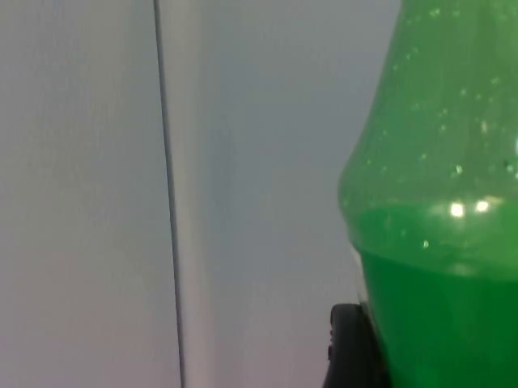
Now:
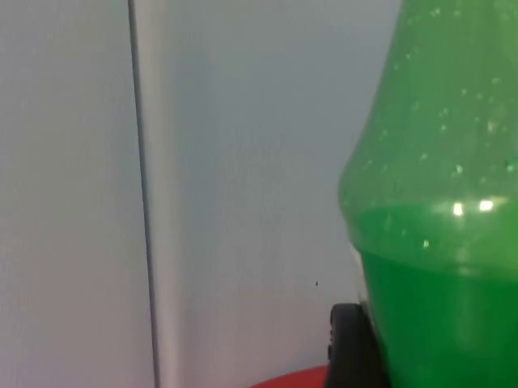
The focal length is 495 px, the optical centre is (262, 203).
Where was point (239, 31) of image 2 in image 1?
[267, 181]
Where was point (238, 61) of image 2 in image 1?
[266, 206]
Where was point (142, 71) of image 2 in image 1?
[178, 232]
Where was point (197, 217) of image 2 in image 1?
[229, 355]
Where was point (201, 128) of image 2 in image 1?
[232, 272]
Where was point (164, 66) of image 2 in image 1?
[198, 224]
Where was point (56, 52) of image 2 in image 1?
[101, 231]
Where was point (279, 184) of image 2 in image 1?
[306, 310]
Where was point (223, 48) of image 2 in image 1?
[252, 197]
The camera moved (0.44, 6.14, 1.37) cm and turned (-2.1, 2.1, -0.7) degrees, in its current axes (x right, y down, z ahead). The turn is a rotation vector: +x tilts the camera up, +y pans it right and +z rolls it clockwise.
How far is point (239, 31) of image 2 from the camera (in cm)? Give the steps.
Same point in image 1: (267, 181)
Lens distortion: small
Corrected for the turn = (267, 181) rotated by (2.1, -2.1, 0.7) degrees = (249, 163)
Parallax in y = 163 − 31 = 132 px
Pixels from centre = 163 − 203 = -40 px
Depth = (focal length × move down − pixels from centre × move ahead) / parallax = (495 × 6.14 − (-40) × 1.37) / 132 = (3039.3 − (-54.8)) / 132 = 3094.1 / 132 = 23.4 cm
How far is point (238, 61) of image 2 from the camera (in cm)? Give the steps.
Same point in image 1: (266, 206)
Lens distortion: small
Corrected for the turn = (266, 206) rotated by (2.1, -2.1, 0.7) degrees = (248, 188)
Parallax in y = 188 − 61 = 127 px
Pixels from centre = 188 − 203 = -15 px
Depth = (focal length × move down − pixels from centre × move ahead) / parallax = (495 × 6.14 − (-15) × 1.37) / 127 = (3039.3 − (-20.55)) / 127 = 3059.85 / 127 = 24.1 cm
